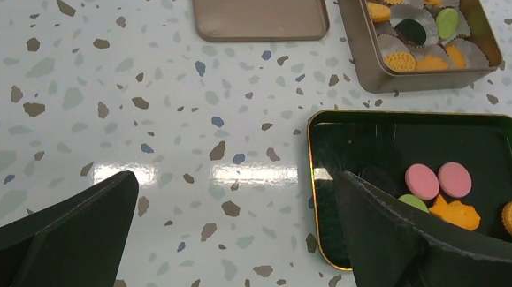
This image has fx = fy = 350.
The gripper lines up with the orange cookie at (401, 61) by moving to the right.
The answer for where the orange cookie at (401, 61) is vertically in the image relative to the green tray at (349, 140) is up.
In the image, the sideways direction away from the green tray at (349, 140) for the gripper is left.
